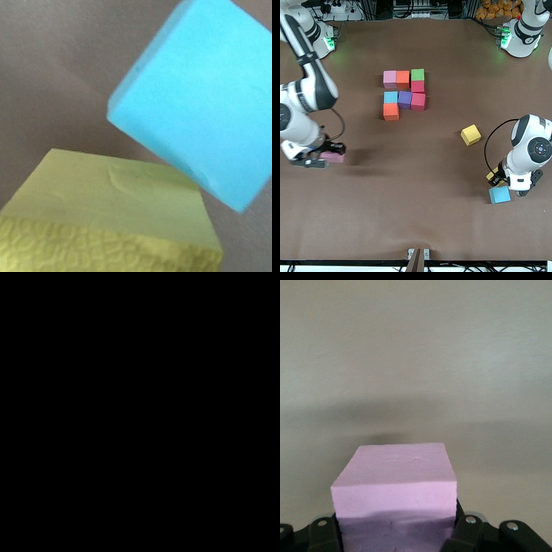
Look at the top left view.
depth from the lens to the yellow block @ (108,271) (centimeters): 10.3
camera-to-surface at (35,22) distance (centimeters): 18.5
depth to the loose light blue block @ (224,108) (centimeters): 13.4
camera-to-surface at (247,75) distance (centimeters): 13.2
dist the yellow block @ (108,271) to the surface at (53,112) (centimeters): 10.8
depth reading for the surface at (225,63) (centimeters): 13.0
